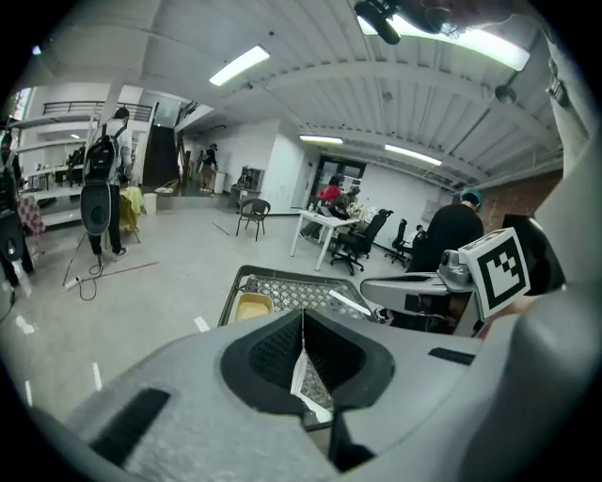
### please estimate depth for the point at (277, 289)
0.59 m

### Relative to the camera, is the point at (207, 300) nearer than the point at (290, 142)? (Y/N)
Y

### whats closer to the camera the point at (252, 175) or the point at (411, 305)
the point at (411, 305)

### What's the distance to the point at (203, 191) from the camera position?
3.90 m

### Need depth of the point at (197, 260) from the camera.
1.49 m

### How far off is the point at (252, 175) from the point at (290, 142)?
1.47 m

